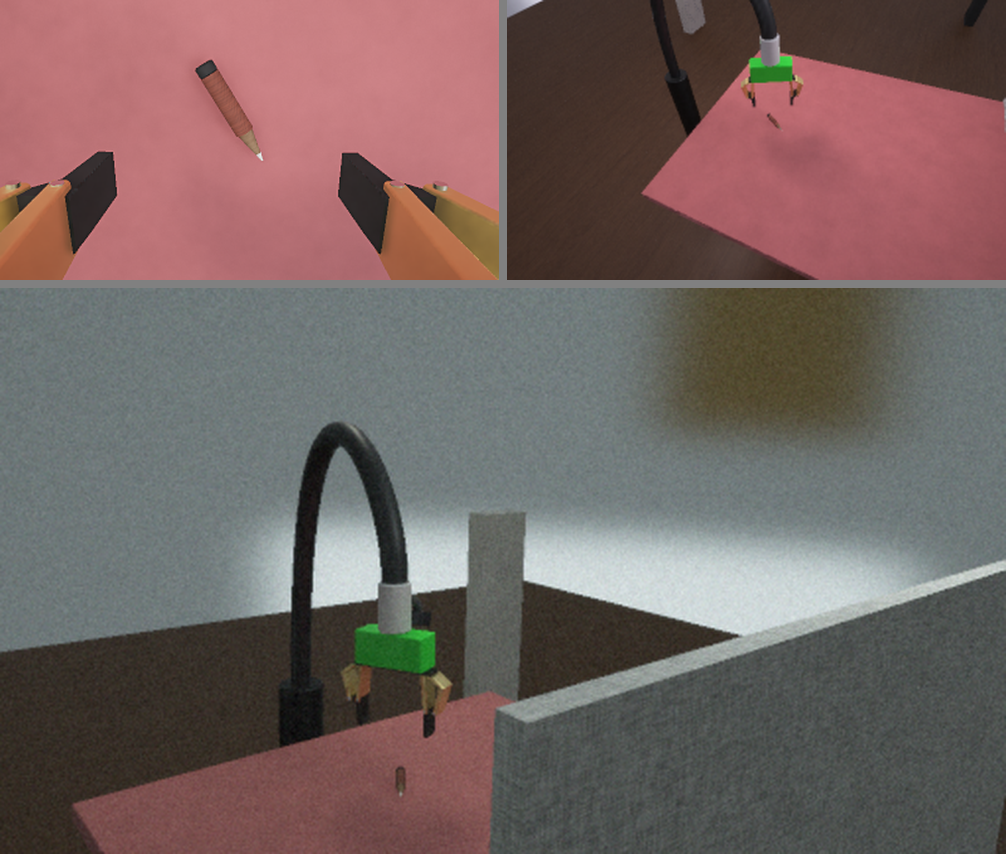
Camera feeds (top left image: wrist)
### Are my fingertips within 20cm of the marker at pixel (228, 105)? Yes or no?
Yes.

